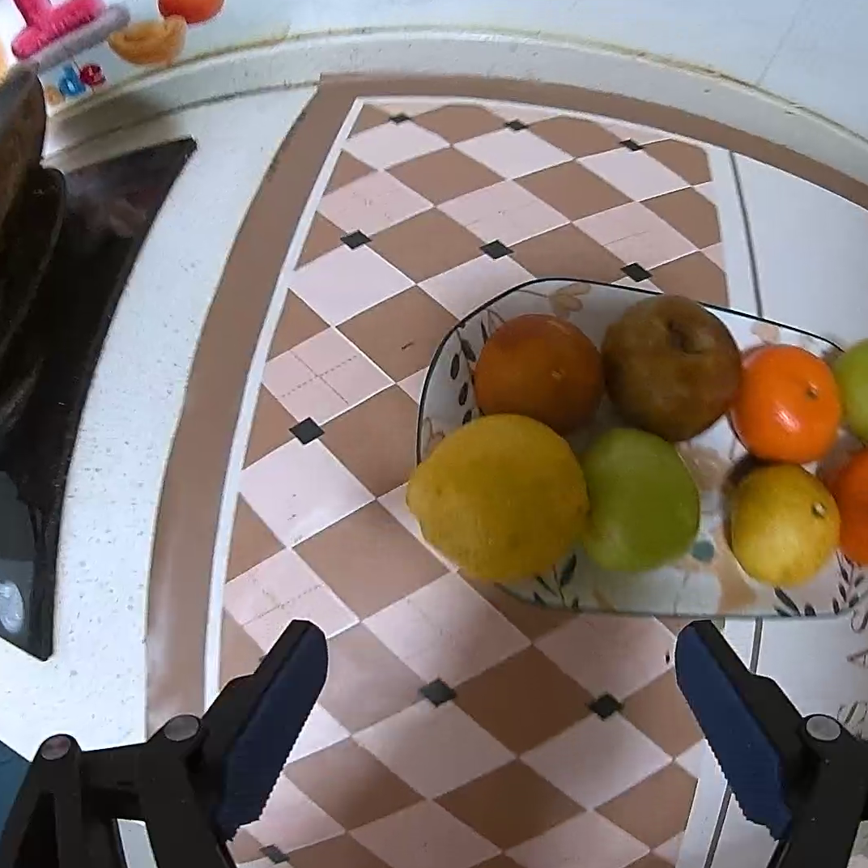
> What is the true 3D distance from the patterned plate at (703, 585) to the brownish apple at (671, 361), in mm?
108 mm
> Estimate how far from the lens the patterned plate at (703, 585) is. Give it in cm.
22.3 cm
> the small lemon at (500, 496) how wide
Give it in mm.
58 mm
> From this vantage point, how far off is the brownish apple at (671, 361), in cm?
18.9 cm
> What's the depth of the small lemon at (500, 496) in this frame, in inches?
6.3 in
